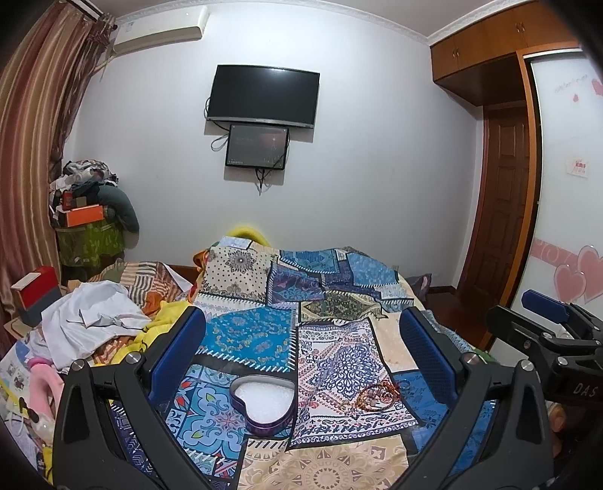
Q: Tell me the distance between the wooden door at (501, 226) and the purple heart-shaped tin at (264, 403). No need to be exact.
A: about 2.2 m
Q: Guess how far the surface at (179, 226) is from the lens. No need to be exact.
A: about 1.5 m
Q: What's the range from the camera to the purple heart-shaped tin at (264, 403)? No need to be exact.
A: about 0.3 m
Q: what depth is the patchwork bedspread at (332, 339) at
No need to be exact.
A: about 0.5 m
Q: Of the surface at (402, 151) and the TV at (264, 96), which sits deeper in the scene?
A: the surface at (402, 151)
